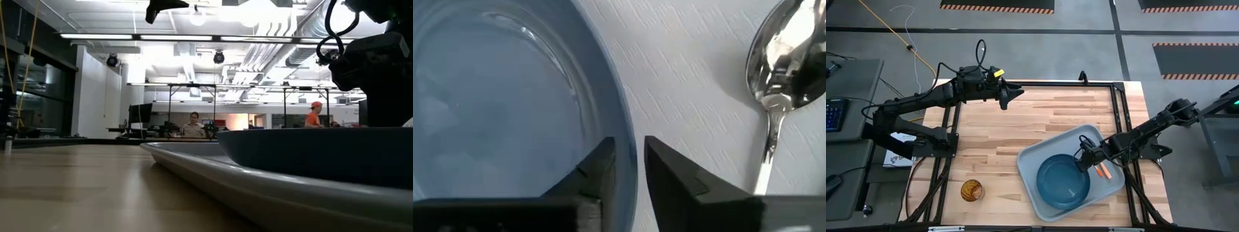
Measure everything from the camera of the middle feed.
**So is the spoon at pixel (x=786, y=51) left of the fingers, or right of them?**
Right

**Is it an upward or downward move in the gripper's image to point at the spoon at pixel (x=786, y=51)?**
Up

